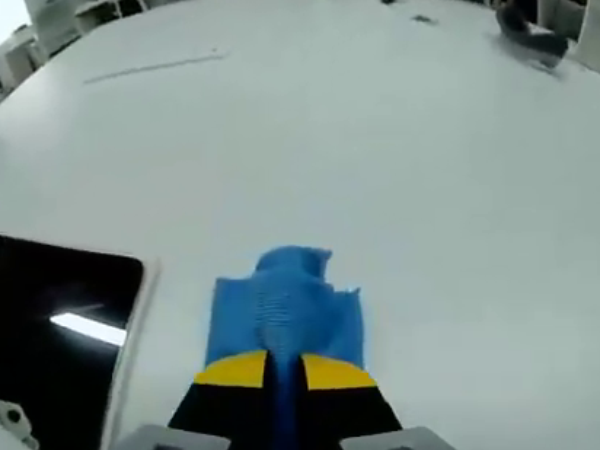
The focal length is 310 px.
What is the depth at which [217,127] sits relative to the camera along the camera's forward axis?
27.8 centimetres

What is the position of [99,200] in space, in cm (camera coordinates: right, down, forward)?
(-17.5, -2.1, 22.8)

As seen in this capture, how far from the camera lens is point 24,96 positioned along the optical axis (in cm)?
46.7

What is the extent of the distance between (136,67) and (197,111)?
0.246 metres

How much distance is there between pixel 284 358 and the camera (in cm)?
10.7

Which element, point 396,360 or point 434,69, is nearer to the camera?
point 396,360

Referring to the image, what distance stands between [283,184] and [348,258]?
3.05 inches

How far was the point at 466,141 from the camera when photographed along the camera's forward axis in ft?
0.832

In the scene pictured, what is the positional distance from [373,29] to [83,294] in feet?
1.814

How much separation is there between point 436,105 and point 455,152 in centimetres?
7.8

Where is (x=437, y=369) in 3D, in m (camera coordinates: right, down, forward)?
(0.077, 0.079, 0.144)

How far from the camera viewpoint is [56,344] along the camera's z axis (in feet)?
0.475

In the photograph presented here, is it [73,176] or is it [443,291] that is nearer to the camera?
[443,291]

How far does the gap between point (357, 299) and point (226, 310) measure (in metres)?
0.058

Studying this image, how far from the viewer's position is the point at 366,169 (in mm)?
234

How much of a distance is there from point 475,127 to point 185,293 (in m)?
0.303

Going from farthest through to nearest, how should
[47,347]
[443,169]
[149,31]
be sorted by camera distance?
[149,31], [443,169], [47,347]

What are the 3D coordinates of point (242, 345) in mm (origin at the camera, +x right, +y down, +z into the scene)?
(-22, 49, 115)

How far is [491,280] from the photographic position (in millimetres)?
172

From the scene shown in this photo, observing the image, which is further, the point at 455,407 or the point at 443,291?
the point at 443,291

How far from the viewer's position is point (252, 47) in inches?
16.09

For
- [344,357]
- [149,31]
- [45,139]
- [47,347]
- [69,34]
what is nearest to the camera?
[344,357]

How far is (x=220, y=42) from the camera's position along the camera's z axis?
1.430ft
